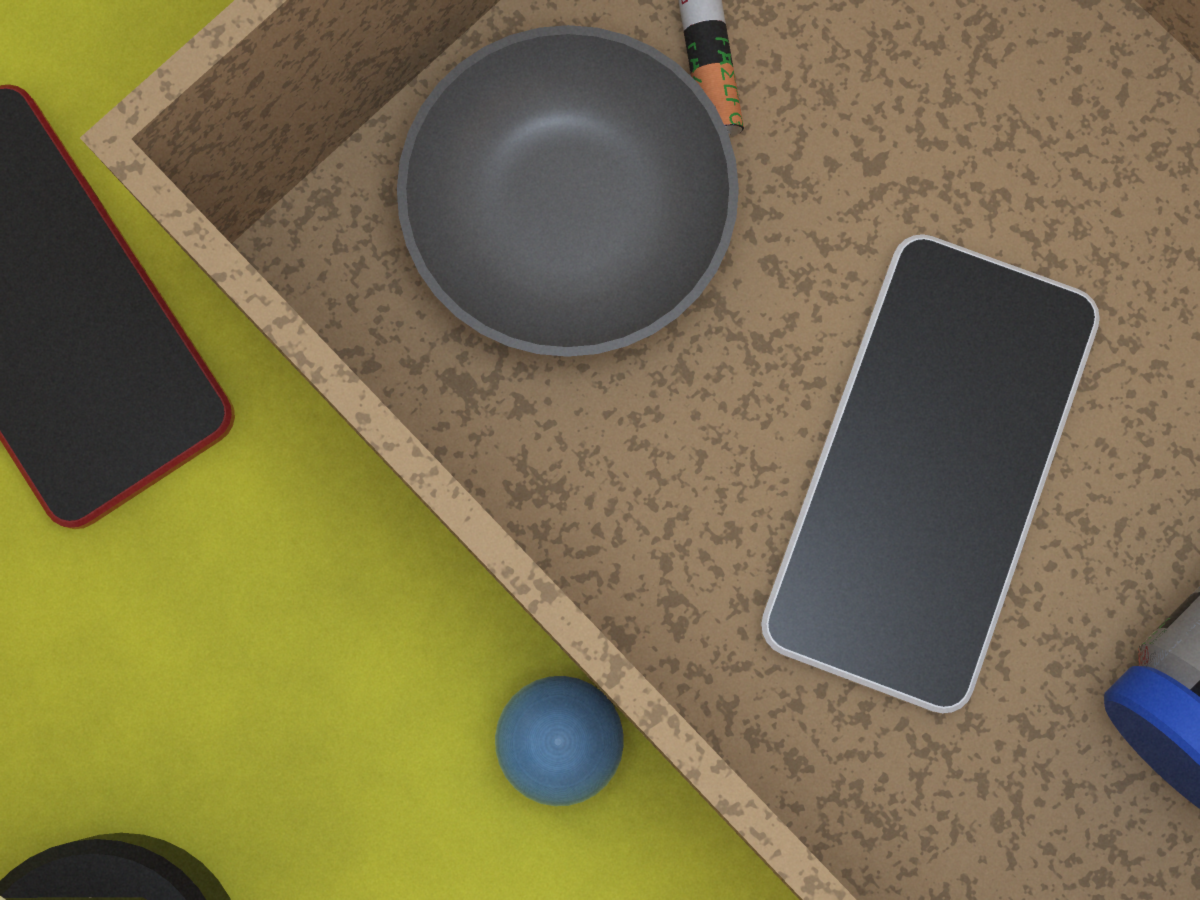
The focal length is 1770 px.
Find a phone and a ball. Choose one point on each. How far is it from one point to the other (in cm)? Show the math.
Phone: at (930, 474), depth: about 56.8 cm
Ball: at (559, 741), depth: about 52.8 cm
Difference in the image plane: about 14.2 cm
Depth difference = 56.8 - 52.8 = 4.0 cm
Distance = sqrt(difference in the image plane^2 + depth difference^2) = sqrt(14.2^2 + 4.0^2) = 14.8 cm
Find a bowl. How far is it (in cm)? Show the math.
Pixel: (567, 190)
Edge pixels: (449, 309), (686, 72)
Size in pixels = sqrt((686 - 449)^2 + (309 - 72)^2) = 335 px
True size: about 10.8 cm
Depth = focal length * true size / size in pixels = 1770 * 10.8 / 335 = 57.1 cm
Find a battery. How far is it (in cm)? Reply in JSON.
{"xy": [712, 58], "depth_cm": 58.1}
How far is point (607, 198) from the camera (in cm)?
58.5
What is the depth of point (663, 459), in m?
0.577
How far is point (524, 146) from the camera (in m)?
0.588
